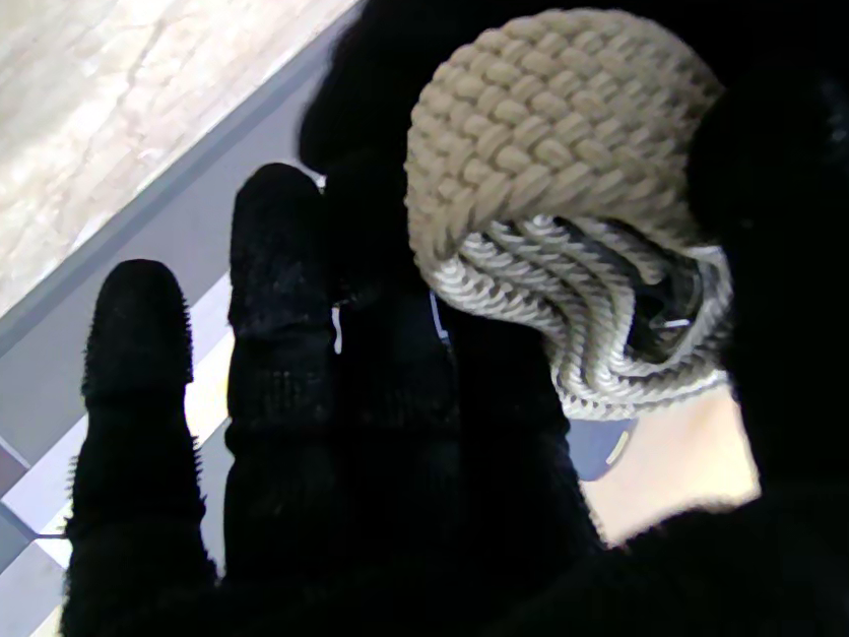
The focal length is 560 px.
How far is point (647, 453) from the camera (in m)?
0.422
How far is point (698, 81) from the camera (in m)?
0.081
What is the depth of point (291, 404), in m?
0.102
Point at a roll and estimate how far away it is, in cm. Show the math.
Position in the image: (557, 139)
Edges: (409, 224), (688, 208)
Apparent size = √((688 - 409)² + (224 - 208)²) = 279 px
Real size ≈ 4.1 cm
Distance = focal length × real size / apparent size = 560 × 4.1 / 279 = 8.2 cm
